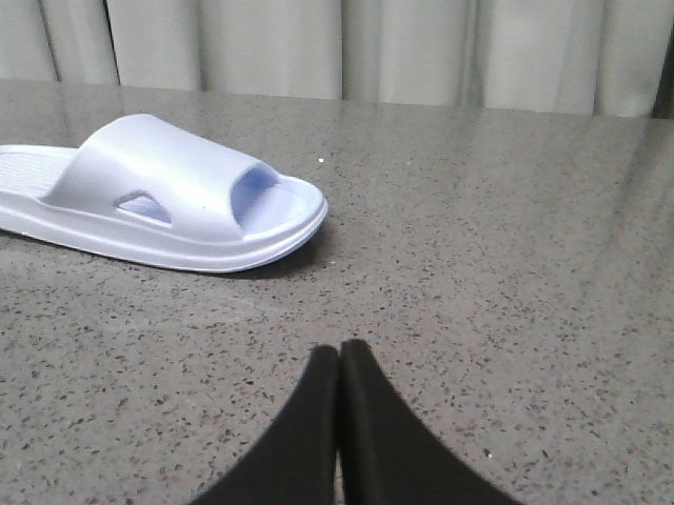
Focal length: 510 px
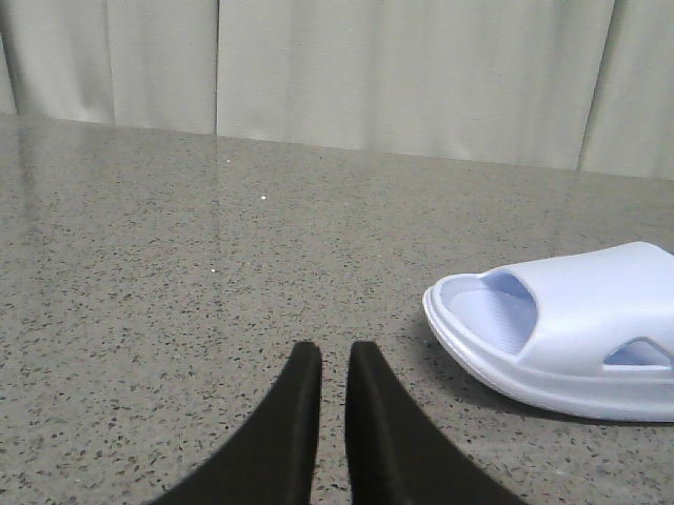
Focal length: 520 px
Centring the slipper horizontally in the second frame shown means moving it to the left.
